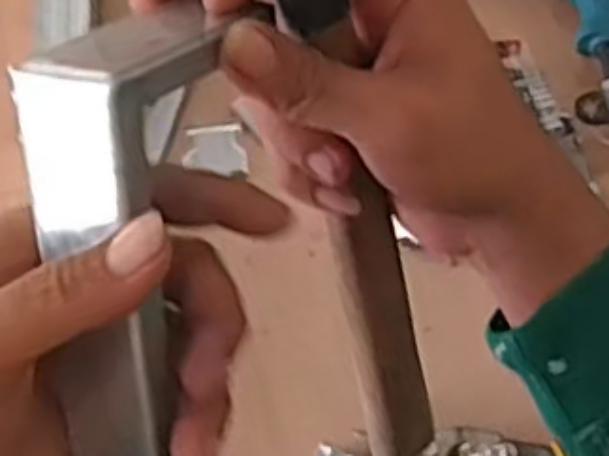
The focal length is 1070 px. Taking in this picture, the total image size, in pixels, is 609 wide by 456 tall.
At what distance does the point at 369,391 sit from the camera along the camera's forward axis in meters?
0.466

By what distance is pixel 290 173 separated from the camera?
375 millimetres

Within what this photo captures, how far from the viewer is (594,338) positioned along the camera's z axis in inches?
14.24

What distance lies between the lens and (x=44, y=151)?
1.036 feet

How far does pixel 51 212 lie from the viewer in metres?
0.322

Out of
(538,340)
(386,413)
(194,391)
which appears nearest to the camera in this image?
(194,391)

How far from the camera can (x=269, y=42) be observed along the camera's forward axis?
32.5 cm

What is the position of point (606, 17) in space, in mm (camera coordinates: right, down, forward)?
(238, -167, 821)

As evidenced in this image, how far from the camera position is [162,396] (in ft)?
1.094

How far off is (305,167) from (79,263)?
0.326 feet

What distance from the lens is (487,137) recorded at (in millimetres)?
346

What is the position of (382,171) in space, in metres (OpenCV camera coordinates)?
(0.025, -0.018, 0.344)

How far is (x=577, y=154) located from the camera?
817 mm

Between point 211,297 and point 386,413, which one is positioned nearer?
point 211,297

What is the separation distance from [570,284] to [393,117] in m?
0.092

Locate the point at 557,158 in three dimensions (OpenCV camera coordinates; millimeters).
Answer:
(86, -24, 360)

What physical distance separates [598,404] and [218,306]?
5.29 inches

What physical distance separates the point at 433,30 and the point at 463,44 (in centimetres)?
1.1

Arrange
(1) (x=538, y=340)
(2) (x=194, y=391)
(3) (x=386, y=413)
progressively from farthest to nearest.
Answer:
(3) (x=386, y=413), (1) (x=538, y=340), (2) (x=194, y=391)

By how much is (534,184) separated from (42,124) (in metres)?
0.158

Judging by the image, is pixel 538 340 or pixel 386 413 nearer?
pixel 538 340

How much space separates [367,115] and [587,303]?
0.104m
